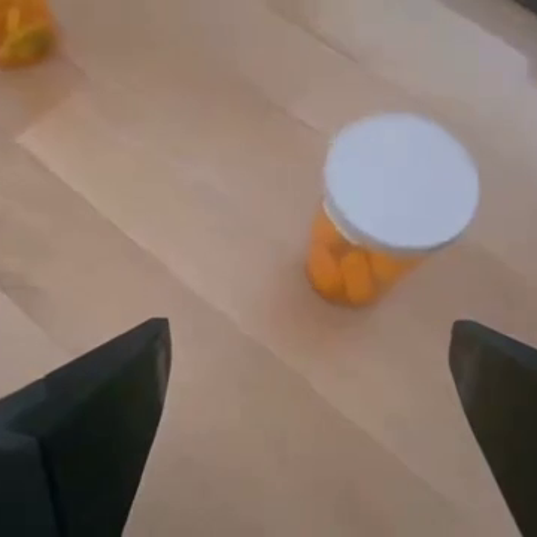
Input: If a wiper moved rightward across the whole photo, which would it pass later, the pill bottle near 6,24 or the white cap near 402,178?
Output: the white cap
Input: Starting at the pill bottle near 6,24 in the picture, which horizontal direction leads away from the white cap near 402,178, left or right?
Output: left
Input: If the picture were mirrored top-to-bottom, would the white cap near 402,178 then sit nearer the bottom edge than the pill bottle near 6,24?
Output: no
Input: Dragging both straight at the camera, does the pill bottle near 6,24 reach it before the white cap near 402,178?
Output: no
